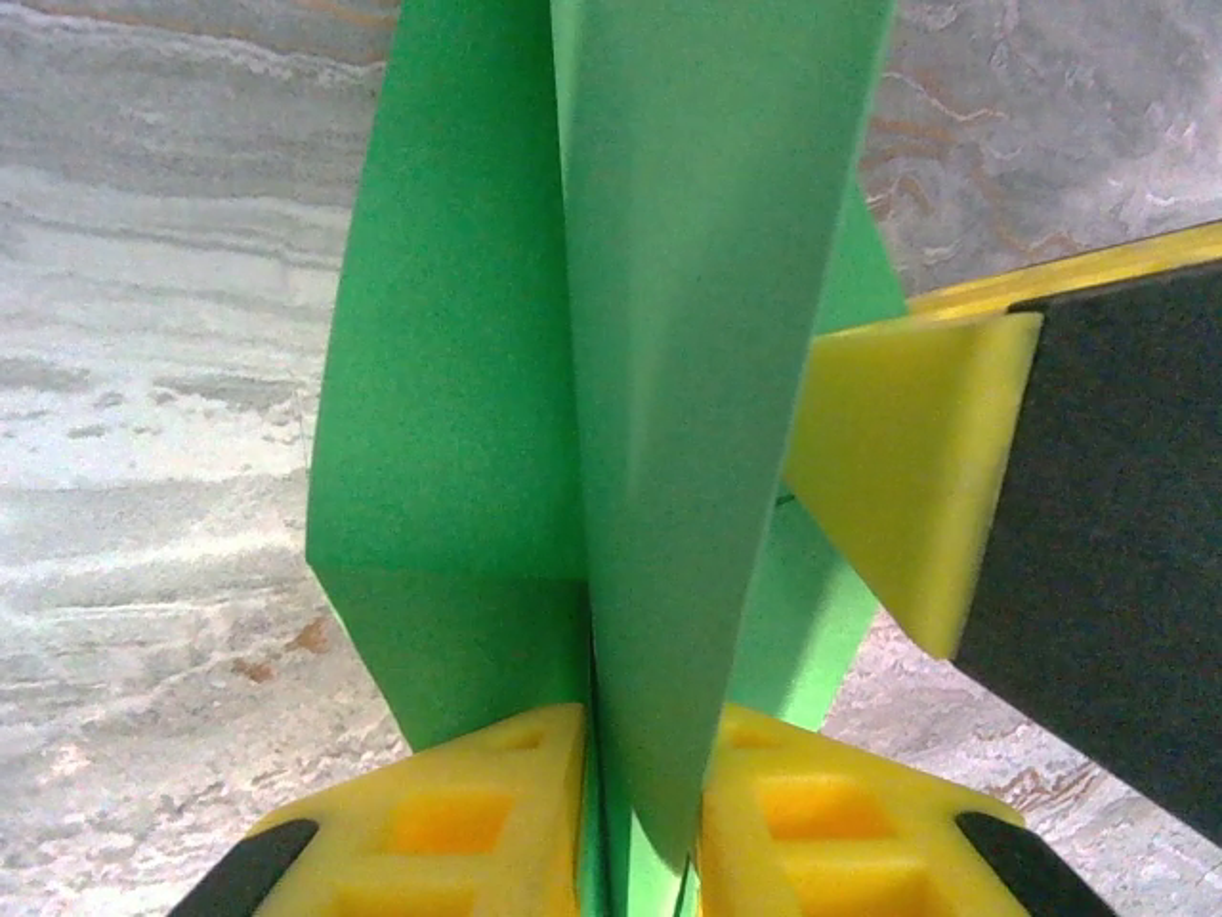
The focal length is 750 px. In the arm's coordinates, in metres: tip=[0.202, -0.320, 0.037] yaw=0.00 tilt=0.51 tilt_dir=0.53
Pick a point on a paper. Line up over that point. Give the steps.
Paper: pixel (459, 383)
Spot straight below the gripper: (583, 686)
Error right in the picture ≈ -0.015 m
Error up in the picture ≈ 0.043 m
Picture right, in the arm's axes = (cos(yaw), sin(yaw)) = (cos(0.00), sin(0.00)) = (1.000, 0.000)
Picture up, in the arm's axes = (-sin(yaw), cos(yaw)) = (0.000, 1.000)
Move = error right · picture right + error up · picture up = -0.015 · (1.000, 0.000) + 0.043 · (0.000, 1.000) = (-0.015, 0.043) m
Target = tip + move = (0.202, -0.320) + (-0.015, 0.043) = (0.187, -0.277) m
Length of the move = √((-0.015)² + 0.043²) = 0.046 m
Lined up before moving (within 0.02 m)? 0.046 ≥ 0.02, so no
